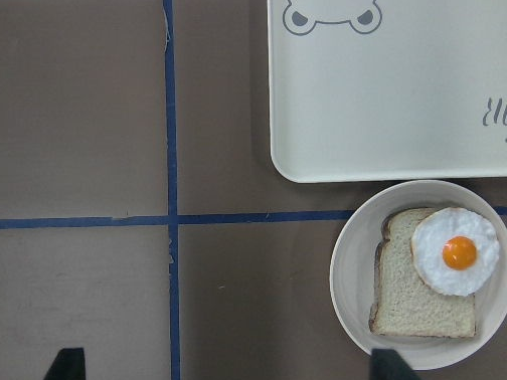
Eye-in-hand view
<question>Someone sees this photo reflected in a mirror. Which half, right or left, should they look at to find the bread at [407, 309]? Return JSON.</question>
<answer>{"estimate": "left"}</answer>
<question>Which direction, left or right, do you sweep the bread at [407, 309] to get it farther from the gripper, as the camera sees it? Return JSON.</question>
<answer>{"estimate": "right"}</answer>
